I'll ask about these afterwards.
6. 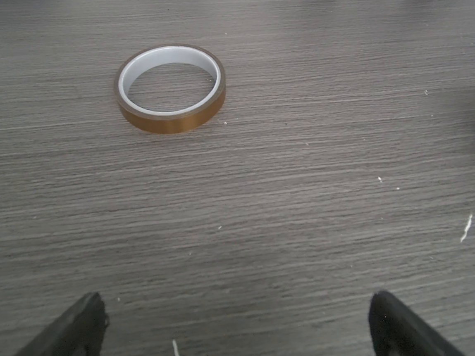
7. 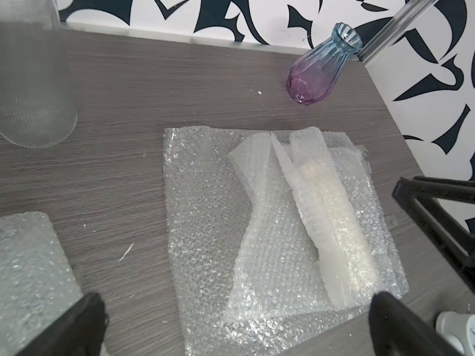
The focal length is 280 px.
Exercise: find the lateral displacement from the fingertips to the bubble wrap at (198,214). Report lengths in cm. 4.7 left
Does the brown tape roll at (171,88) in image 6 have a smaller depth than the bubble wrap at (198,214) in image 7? Yes.
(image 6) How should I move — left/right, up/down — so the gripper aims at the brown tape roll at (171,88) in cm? 5.4 left and 2.4 up
